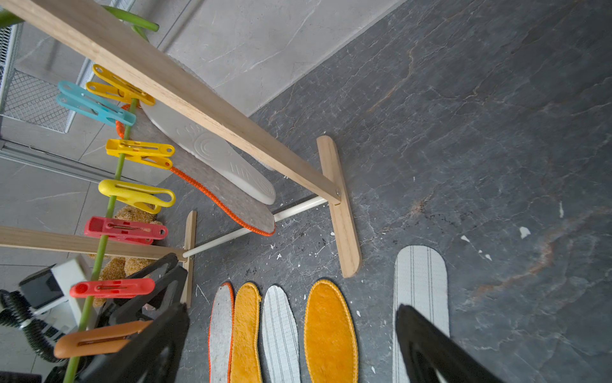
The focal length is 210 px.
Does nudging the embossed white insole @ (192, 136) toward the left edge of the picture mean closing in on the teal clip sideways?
Yes.
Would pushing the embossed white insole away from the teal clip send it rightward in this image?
Yes.
